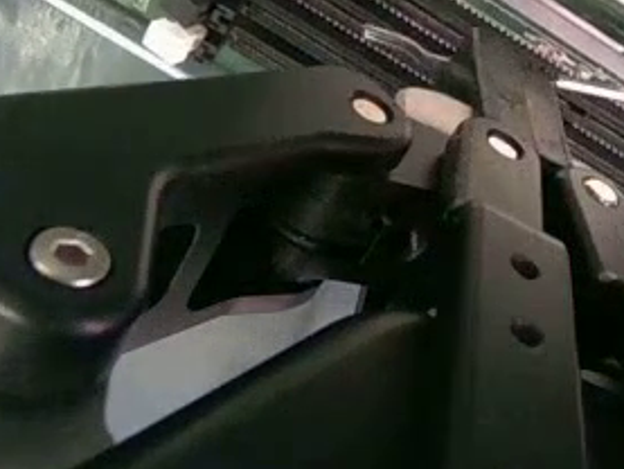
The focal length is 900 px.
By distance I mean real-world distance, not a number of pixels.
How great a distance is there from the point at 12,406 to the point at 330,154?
4.6cm

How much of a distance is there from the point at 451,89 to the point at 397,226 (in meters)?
0.04

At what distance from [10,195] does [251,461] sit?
3.0cm

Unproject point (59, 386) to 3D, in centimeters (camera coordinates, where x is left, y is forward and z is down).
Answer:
(2.0, 7.6, 1.2)

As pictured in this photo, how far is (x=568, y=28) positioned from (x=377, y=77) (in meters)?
0.04

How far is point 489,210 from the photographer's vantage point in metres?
0.10

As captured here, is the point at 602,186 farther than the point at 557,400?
Yes

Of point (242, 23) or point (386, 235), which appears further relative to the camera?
point (242, 23)

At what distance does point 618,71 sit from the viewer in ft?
0.56

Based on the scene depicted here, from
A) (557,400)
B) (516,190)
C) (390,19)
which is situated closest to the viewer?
(557,400)

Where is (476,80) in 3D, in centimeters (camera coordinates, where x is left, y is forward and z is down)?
(-2.6, 13.8, -2.4)

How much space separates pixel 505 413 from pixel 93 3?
6.12 inches

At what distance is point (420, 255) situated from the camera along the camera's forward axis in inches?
4.29

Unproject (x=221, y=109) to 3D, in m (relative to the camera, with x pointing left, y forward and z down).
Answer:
(0.010, 0.100, -0.014)

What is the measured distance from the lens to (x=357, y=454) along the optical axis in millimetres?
76

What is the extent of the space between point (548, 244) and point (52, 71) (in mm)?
125

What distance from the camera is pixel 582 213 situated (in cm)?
11.7

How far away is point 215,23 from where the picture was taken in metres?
0.18

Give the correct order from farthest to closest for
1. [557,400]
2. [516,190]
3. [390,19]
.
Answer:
1. [390,19]
2. [516,190]
3. [557,400]

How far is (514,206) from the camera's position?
0.11m

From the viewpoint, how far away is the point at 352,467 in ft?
0.24

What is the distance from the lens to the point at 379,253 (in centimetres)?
11.7
